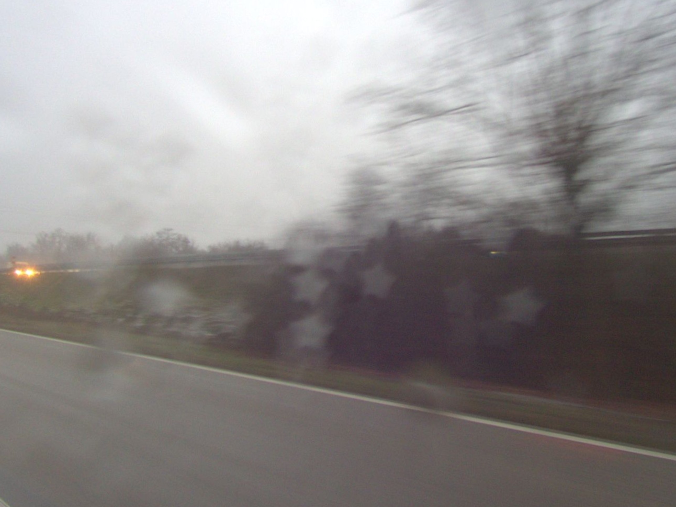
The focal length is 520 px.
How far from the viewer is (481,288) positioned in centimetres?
1027

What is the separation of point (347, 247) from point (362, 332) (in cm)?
225

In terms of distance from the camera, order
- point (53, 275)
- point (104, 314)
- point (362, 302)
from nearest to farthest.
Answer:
1. point (362, 302)
2. point (104, 314)
3. point (53, 275)

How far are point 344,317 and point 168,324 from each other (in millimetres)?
16885

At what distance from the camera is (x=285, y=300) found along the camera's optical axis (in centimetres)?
1433

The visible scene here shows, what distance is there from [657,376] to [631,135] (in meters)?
4.05

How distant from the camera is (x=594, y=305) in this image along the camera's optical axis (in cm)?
1027

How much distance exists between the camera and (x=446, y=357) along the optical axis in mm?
11177

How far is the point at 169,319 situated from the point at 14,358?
1816 cm

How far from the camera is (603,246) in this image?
31.9 feet

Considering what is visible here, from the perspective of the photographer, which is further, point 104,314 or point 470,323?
point 104,314

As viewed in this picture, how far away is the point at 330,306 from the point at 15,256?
196 ft

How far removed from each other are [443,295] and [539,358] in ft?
7.32

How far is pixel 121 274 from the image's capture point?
38.1 metres

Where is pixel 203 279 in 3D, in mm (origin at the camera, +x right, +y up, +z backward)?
(-7736, -1457, -30249)

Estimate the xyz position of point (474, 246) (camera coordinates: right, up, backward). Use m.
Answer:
(3.21, 0.15, -12.24)

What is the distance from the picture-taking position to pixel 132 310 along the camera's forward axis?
31128mm

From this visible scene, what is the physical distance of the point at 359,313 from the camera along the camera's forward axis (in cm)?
1331

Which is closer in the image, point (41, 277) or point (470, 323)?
point (470, 323)

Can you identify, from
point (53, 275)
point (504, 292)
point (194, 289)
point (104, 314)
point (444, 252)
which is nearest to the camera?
point (504, 292)

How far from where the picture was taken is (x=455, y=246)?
11.6 meters

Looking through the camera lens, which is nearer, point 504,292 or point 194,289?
point 504,292

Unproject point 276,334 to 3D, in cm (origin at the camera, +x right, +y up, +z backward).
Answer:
(-160, -205, -1366)
